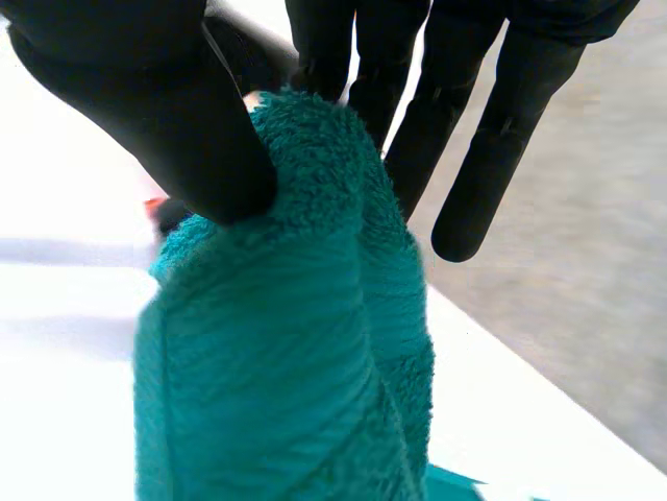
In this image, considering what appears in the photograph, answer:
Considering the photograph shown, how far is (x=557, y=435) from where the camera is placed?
0.50 metres

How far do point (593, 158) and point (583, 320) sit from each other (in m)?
0.25

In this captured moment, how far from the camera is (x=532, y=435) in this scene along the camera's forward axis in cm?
47.9

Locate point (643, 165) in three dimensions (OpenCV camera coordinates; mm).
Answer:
(436, -113, 565)

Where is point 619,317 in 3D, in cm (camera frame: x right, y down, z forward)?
(40.7, 9.9, 57.0)

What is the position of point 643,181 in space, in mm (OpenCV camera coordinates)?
(435, -91, 563)

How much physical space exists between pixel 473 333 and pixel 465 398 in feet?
0.69

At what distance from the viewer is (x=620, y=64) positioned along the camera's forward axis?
602mm

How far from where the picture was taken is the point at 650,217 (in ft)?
1.81

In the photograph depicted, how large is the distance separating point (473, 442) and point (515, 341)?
306mm

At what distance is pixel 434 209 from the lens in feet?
2.82

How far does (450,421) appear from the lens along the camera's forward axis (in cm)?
45.1

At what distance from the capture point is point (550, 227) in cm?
66.0

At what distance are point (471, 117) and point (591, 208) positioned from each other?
0.30 m

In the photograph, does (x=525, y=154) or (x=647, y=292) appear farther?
(x=525, y=154)

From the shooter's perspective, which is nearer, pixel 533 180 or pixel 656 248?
pixel 656 248

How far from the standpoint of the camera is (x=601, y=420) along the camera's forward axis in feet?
1.88

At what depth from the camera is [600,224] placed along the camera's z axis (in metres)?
0.60

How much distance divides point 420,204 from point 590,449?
534mm

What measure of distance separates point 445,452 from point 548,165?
497 millimetres

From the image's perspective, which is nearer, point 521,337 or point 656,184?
point 656,184
